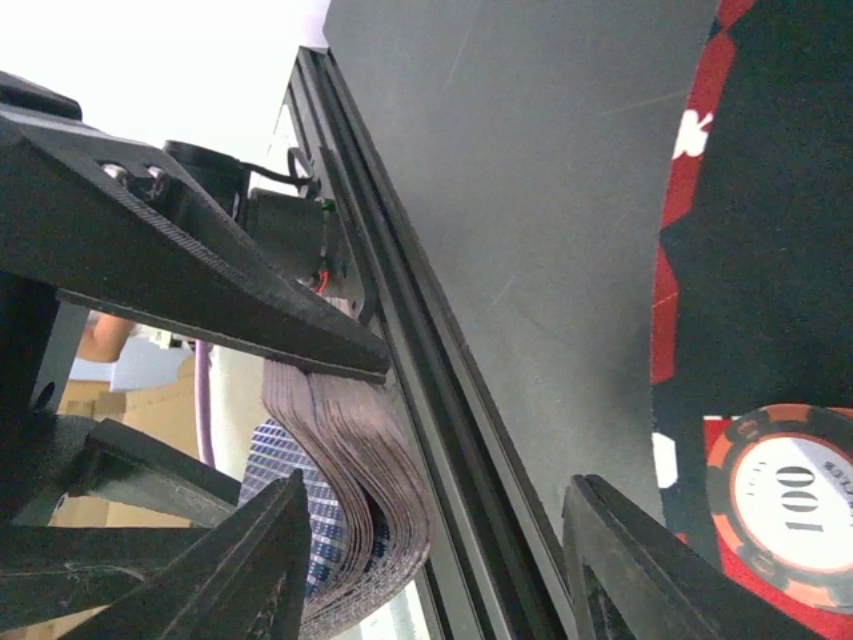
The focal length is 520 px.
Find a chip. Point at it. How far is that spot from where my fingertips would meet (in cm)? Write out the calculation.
Where the fingertips would meet: pixel (436, 503), depth: about 9.6 cm
Chip: pixel (780, 466), depth: about 11.1 cm
Forward = object depth - fingertip depth = 11.1 - 9.6 = 1.5 cm
Right of the fingertips: about 7.5 cm
Down from the fingertips: about -0.2 cm
Distance = sqrt(forward^2 + right^2 + down^2) = sqrt(1.5^2 + 7.5^2 + (-0.2)^2) = 7.7 cm
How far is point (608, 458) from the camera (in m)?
0.170
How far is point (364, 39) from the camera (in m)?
0.415
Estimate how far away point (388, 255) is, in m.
0.331
